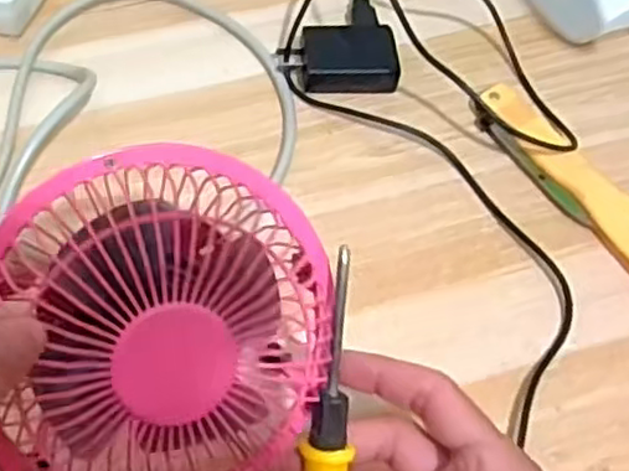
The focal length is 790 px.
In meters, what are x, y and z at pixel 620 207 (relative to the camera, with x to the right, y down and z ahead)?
(0.157, -0.016, 0.435)

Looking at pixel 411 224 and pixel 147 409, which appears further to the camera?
pixel 411 224

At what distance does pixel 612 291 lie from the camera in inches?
16.48

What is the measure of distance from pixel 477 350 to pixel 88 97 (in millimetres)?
243

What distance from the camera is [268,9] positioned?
48.3cm

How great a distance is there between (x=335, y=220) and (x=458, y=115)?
103 millimetres

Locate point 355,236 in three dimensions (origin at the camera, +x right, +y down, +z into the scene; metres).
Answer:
(0.019, -0.001, 0.415)

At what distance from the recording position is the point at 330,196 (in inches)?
16.74

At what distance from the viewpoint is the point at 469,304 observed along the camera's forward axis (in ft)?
1.34

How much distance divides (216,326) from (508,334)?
0.19m

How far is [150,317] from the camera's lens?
24.3cm

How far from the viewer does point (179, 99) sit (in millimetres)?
448

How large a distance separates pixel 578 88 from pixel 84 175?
1.093ft

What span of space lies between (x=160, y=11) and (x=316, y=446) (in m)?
0.29

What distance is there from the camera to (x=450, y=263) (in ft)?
1.36

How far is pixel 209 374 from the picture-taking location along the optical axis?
25.3cm

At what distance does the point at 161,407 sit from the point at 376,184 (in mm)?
217

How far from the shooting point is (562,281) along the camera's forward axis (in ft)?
1.35

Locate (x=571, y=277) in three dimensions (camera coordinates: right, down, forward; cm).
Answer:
(12.6, 1.9, 42.1)
